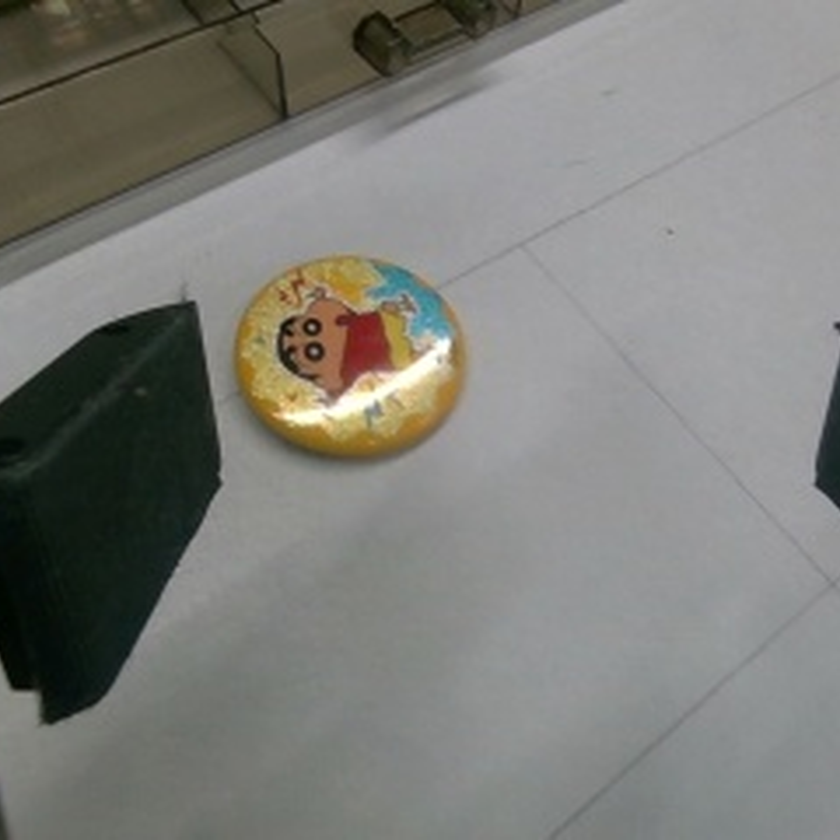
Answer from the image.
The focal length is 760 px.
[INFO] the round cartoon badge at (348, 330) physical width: 4.3 cm.
